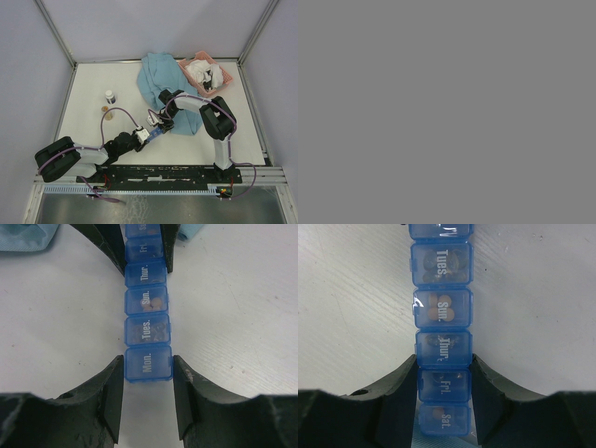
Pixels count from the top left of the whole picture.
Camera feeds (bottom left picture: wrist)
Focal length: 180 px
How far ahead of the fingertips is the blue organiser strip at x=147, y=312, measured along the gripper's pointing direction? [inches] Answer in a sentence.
In the pointing direction, the distance still to close between the jaws and the blue organiser strip at x=147, y=312 is 1.5 in.

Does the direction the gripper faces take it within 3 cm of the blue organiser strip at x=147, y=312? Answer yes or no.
yes

